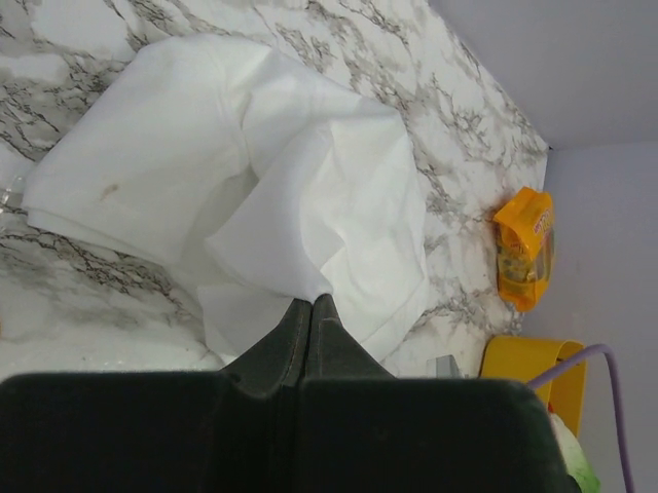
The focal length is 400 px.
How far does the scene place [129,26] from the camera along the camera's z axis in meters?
0.272

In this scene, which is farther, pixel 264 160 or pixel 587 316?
pixel 587 316

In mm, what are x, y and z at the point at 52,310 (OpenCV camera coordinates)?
(-178, 38, 254)

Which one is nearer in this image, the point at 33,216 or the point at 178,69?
the point at 33,216

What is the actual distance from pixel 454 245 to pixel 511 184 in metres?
0.223

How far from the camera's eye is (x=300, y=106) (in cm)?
34.8

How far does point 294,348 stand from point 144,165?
0.215m

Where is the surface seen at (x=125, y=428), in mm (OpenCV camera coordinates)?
(-16, 14, 31)

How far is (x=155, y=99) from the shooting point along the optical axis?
0.263m

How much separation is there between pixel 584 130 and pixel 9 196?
90.4cm

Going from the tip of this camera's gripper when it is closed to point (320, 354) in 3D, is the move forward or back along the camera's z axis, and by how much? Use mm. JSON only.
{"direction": "back", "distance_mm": 61}

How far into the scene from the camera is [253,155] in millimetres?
320

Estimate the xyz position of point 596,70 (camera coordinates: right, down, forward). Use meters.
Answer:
(0.396, -0.271, 0.595)

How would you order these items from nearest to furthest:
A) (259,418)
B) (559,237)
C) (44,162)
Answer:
(259,418) → (44,162) → (559,237)

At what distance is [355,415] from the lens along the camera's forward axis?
0.104ft

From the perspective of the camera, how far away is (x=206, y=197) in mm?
294

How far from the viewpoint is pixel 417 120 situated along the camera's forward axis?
51.5 cm

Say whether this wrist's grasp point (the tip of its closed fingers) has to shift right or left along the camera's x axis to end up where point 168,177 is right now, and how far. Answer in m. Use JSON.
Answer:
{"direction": "left", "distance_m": 0.104}

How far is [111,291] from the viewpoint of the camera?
0.909ft

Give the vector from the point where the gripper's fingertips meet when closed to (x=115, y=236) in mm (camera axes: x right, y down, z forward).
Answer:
(-131, -28, 106)

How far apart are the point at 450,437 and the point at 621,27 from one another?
2.180 feet

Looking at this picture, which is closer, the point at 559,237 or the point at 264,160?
the point at 264,160

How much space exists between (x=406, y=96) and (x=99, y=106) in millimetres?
357

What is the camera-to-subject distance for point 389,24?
0.462 m

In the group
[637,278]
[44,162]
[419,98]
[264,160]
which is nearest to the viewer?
[44,162]

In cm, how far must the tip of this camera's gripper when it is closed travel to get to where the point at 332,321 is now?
3.8

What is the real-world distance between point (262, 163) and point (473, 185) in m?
0.417
